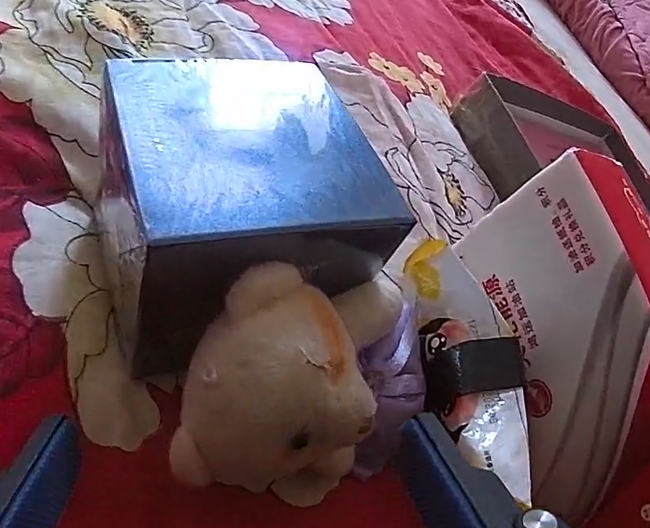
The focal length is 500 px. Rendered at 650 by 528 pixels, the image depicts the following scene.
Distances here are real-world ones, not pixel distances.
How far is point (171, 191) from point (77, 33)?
0.490 feet

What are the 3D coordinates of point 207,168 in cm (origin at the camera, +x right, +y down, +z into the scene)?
(-2.8, -2.4, 11.9)

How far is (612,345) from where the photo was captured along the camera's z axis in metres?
0.164

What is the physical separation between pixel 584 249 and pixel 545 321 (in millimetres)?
33

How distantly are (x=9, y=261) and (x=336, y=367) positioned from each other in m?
0.110

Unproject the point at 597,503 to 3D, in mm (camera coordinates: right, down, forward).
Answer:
(112, 91, 162)

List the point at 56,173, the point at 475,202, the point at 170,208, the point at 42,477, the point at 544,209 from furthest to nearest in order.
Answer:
the point at 475,202 > the point at 544,209 > the point at 56,173 > the point at 170,208 > the point at 42,477

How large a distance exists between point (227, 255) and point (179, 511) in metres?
0.080

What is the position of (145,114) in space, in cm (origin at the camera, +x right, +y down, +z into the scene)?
(-4.6, -4.0, 12.3)

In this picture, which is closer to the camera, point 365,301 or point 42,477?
point 42,477

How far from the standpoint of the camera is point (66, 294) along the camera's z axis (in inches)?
5.81

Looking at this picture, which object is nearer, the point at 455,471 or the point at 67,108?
the point at 455,471

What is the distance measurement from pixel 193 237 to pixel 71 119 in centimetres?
11.2

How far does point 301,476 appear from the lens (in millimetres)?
153

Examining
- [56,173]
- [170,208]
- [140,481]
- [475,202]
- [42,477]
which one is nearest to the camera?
[42,477]

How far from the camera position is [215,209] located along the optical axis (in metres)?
0.113

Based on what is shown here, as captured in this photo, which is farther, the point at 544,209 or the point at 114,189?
the point at 544,209

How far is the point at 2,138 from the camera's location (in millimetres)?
158

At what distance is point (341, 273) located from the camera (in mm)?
142

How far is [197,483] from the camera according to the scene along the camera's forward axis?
0.121 m

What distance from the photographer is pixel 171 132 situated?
122 mm

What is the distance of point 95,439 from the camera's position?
0.427ft

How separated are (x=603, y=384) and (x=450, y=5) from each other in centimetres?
41.2
